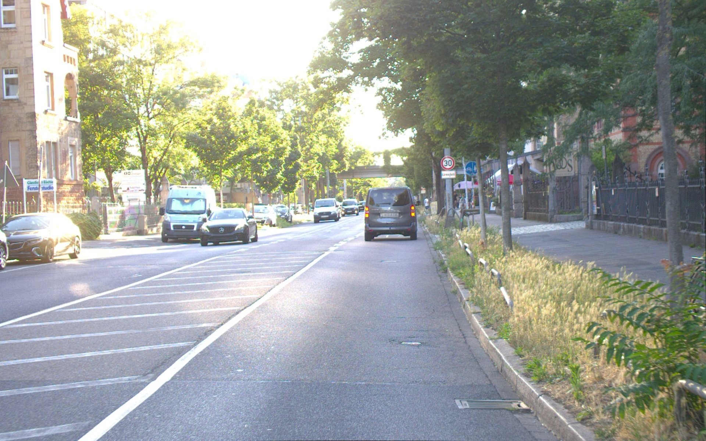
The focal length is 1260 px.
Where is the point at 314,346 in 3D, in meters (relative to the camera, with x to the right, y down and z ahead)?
(-0.38, 1.37, 13.34)

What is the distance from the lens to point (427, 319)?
16.3m

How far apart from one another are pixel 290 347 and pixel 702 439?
23.2 ft

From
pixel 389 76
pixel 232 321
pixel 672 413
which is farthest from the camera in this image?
pixel 389 76

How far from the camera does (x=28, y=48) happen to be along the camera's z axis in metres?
62.4

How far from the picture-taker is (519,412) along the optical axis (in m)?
9.40

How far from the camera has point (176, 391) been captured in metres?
10.2

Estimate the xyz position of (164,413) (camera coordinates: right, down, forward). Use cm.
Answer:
(-134, 141, 906)

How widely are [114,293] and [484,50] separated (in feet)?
23.9

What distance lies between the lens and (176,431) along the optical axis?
8479mm

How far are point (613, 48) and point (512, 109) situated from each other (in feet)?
6.84

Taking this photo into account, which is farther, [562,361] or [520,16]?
[520,16]

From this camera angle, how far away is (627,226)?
3495 cm

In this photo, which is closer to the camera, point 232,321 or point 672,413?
point 672,413

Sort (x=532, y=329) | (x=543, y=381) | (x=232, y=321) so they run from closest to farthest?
(x=543, y=381), (x=532, y=329), (x=232, y=321)

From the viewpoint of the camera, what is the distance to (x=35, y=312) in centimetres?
1784

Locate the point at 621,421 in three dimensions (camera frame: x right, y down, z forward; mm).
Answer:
(1506, 1135, 7007)

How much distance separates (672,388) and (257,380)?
4.65 meters

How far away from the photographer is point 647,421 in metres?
7.24

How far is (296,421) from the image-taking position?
8.81 meters

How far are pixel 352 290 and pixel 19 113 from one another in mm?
45026

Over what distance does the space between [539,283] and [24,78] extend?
55.1 metres

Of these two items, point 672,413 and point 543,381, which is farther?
point 543,381
